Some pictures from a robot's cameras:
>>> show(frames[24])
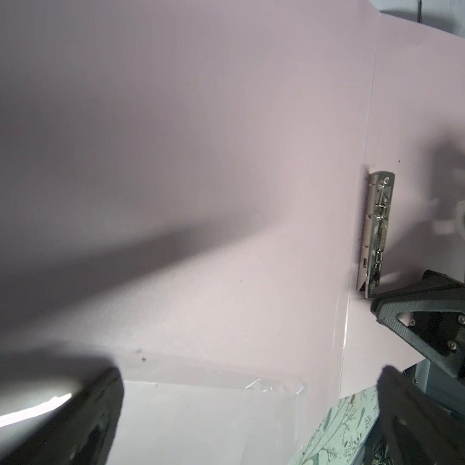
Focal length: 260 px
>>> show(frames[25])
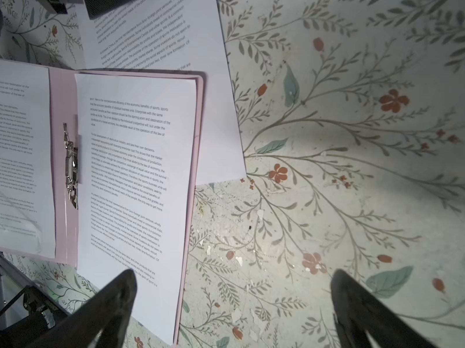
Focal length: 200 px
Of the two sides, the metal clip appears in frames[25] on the left.
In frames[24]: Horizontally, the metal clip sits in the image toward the right.
